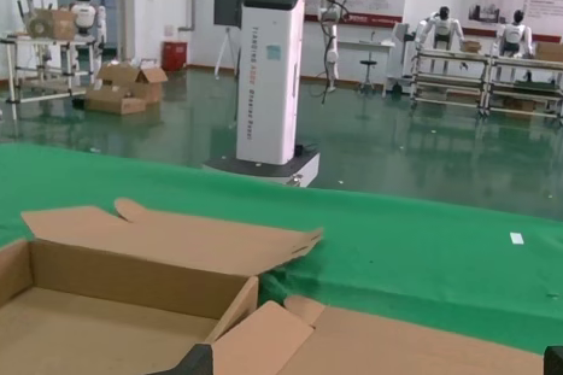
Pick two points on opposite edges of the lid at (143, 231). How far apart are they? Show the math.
True size ≈ 31.1 cm
Endpoints: (26, 213), (301, 256)
Apparent size = √((301 − 26)² + (256 − 213)²) = 278 px
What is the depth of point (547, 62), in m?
6.132
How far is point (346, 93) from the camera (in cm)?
661.2
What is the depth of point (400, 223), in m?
0.711
